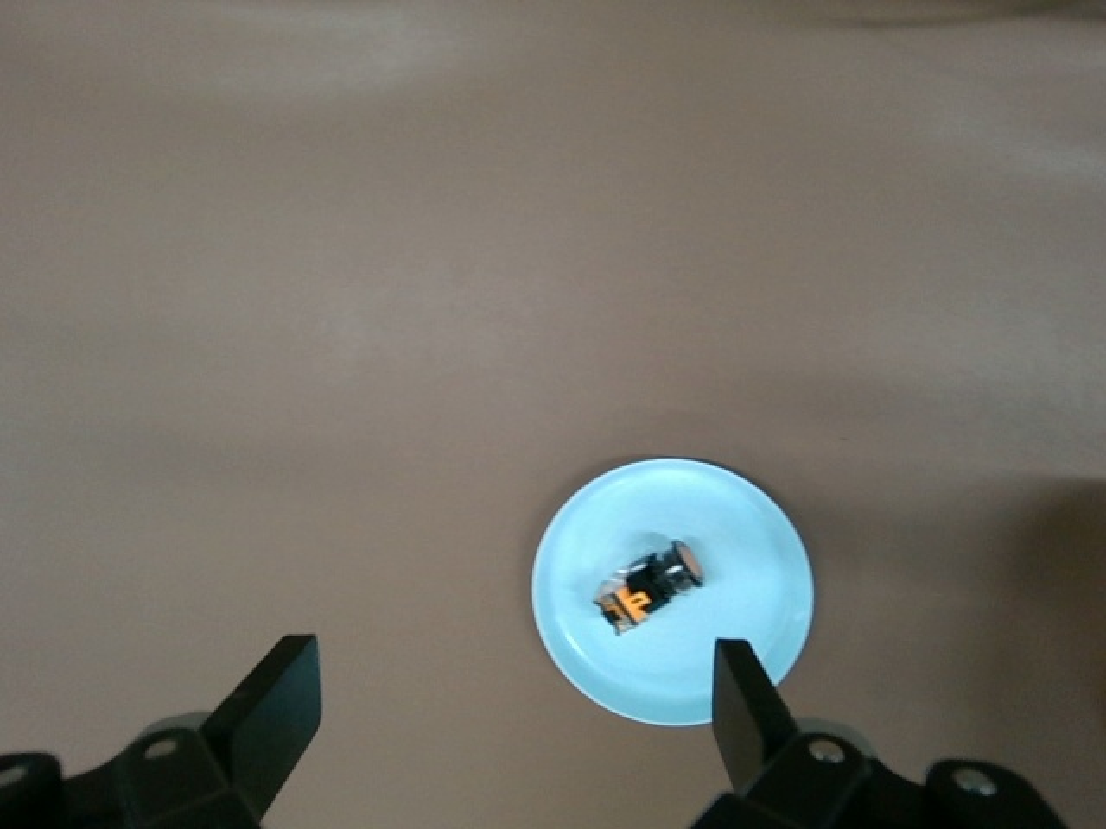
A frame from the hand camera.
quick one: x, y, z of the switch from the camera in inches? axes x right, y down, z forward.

[2.3, 4.1, 16.9]

